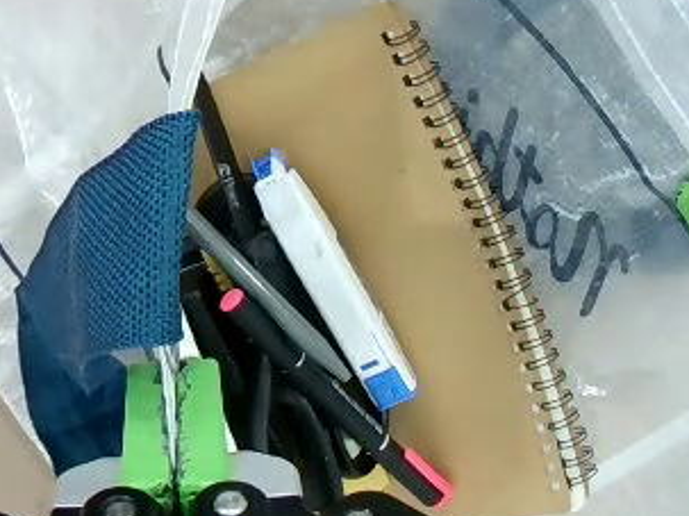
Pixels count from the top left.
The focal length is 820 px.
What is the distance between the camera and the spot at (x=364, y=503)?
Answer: Somewhere near 4.5 in.
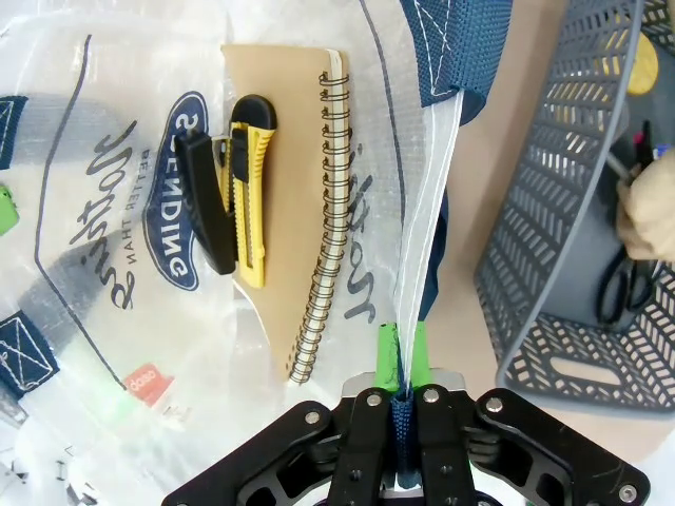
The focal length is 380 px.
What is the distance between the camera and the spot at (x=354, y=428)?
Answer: Somewhere near 3.6 in.
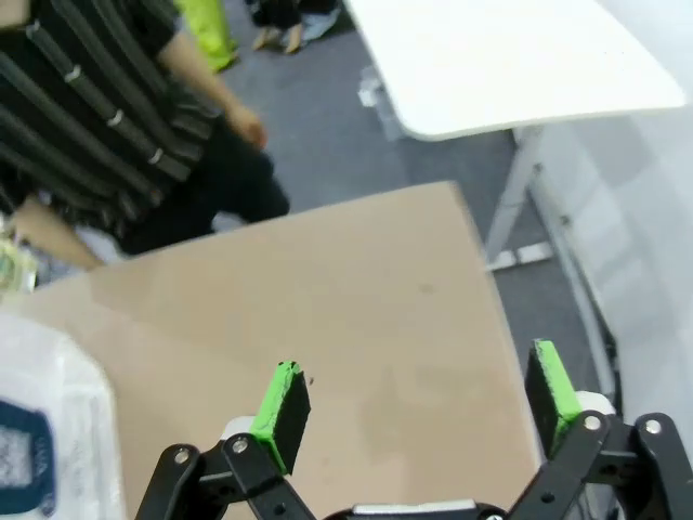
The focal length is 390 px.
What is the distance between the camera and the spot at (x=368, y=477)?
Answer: Somewhere near 15.2 in.
